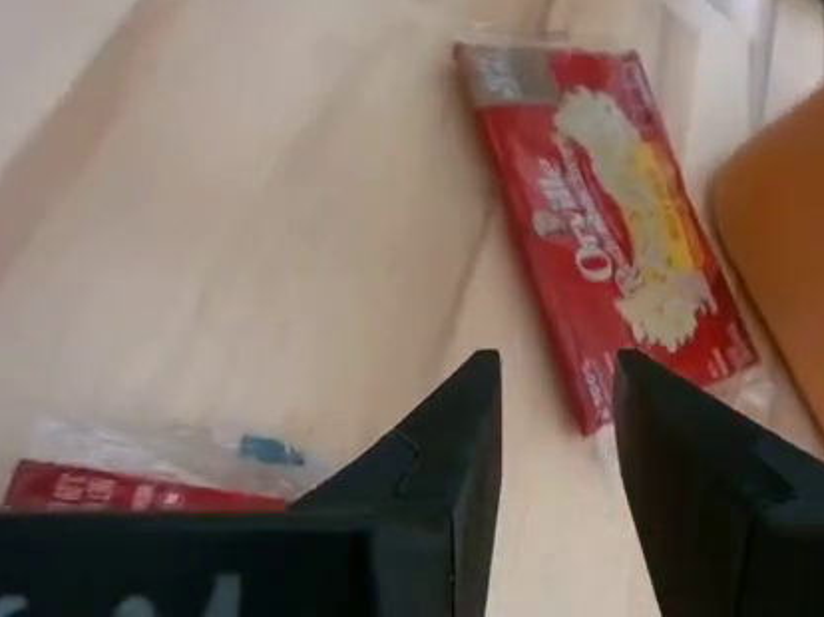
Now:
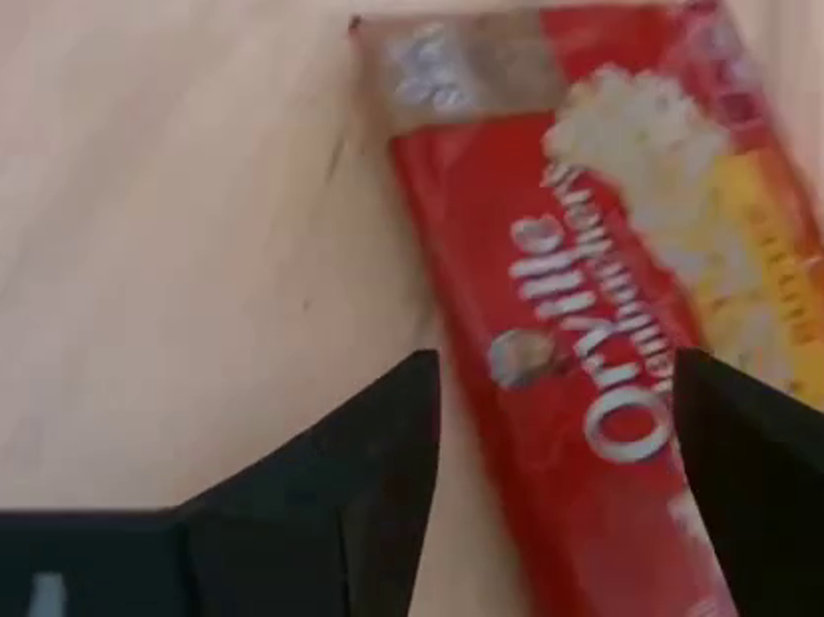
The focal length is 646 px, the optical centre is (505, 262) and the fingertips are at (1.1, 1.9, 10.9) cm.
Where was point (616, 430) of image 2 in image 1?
[588, 264]
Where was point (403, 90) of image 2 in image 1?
[485, 85]
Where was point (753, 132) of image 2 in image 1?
[651, 131]
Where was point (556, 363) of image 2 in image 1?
[561, 229]
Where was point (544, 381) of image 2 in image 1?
[556, 236]
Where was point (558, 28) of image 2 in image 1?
[556, 62]
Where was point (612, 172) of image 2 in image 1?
[583, 141]
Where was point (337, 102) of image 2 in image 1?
[443, 88]
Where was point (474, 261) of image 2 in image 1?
[521, 175]
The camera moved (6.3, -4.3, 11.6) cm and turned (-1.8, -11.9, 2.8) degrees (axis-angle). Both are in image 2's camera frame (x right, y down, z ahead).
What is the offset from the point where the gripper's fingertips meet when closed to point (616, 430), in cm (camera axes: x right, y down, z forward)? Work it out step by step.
In image 1: (588, 264)
Lens distortion: small
With the camera's turn undone = (588, 264) rotated by (1.8, 11.9, -2.8) degrees = (730, 236)
Disparity in y = 236 - 430 = -194 px
Pixels from centre = 236 - 262 = -26 px
Depth = (focal length * move down - pixels from centre * move ahead) / disparity = (646 * (-4.3) - (-26) * 11.6) / (-194) = (-2777.8 - (-301.6)) / (-194) = -2476.2 / (-194) = 12.8 cm
Right of the camera = (x - centre x) * depth / focal length = (616 - 505) * 12.8 / 646 = 2.2 cm
Down from the camera = (y - centre y) * depth / focal length = (430 - 262) * 12.8 / 646 = 3.3 cm
From the fingertips = (right, down, depth) - fingertips = (2.2, 3.3, 12.8) - (1.1, 1.9, 10.9) = (1.1, 1.4, 1.9) cm
Would closing now pinch that exact spot? no
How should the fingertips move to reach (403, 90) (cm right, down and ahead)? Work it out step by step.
In image 1: (485, 85)
Lens distortion: small
With the camera's turn undone = (485, 85) rotated by (1.8, 11.9, -2.8) degrees = (611, 58)
Disparity in x = 611 - 403 = 208 px
Pixels from centre = 611 - 505 = 106 px
Depth = (focal length * move right - pixels from centre * move ahead) / disparity = (646 * 6.3 - 106 * 11.6) / 208 = (4069.8 - 1229.6) / 208 = 2840.2 / 208 = 13.7 cm
Right of the camera = (x - centre x) * depth / focal length = (403 - 505) * 13.7 / 646 = -2.2 cm
Down from the camera = (y - centre y) * depth / focal length = (90 - 262) * 13.7 / 646 = -3.6 cm
From the fingertips = (right, down, depth) - fingertips = (-2.2, -3.6, 13.7) - (1.1, 1.9, 10.9) = (-3.3, -5.5, 2.8) cm
Would closing now pinch that exact spot? no
